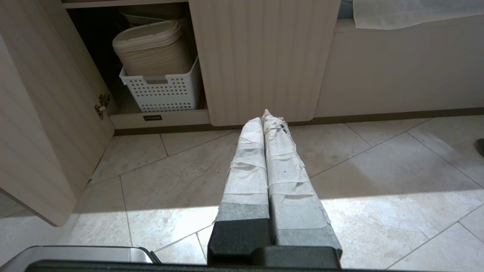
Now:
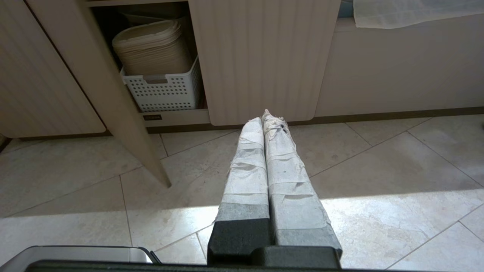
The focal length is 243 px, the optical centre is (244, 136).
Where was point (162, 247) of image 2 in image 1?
[161, 247]
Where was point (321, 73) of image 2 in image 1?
[321, 73]
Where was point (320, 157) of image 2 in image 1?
[319, 157]
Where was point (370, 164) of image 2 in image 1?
[370, 165]
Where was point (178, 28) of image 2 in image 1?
[179, 28]
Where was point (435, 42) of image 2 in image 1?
[435, 43]
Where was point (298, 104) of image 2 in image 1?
[298, 104]
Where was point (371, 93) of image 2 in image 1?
[371, 94]
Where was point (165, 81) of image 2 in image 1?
[165, 82]
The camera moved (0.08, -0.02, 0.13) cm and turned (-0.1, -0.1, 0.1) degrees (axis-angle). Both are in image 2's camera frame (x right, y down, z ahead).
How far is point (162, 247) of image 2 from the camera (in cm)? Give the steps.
In image 1: (161, 247)
Lens distortion: small
With the camera's turn undone = (161, 247) rotated by (0.1, 0.1, -0.1) degrees = (162, 247)
Disparity in x = 162 - 162 = 0 px, too small to triangulate
Depth ≈ 70.5 cm
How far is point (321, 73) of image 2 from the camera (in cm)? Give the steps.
In image 1: (321, 73)
Lens distortion: small
With the camera's turn undone = (321, 73) rotated by (0.1, 0.1, -0.1) degrees = (321, 72)
Disparity in y = 72 - 73 = -1 px, too small to triangulate
Depth ≈ 82.1 cm
